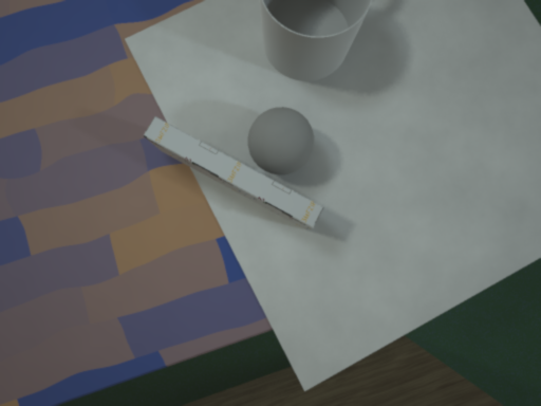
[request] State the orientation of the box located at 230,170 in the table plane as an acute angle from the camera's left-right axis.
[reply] 29°
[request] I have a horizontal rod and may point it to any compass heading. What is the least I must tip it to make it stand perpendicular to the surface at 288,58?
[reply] 2°
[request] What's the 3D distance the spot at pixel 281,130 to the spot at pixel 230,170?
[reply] 0.050 m
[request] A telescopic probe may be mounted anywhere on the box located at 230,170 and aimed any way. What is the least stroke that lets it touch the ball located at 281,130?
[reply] 0.007 m
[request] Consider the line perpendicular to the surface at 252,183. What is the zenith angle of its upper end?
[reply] 0°
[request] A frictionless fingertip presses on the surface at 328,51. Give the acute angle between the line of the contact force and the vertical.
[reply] 88°
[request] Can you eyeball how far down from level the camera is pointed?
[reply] 84°
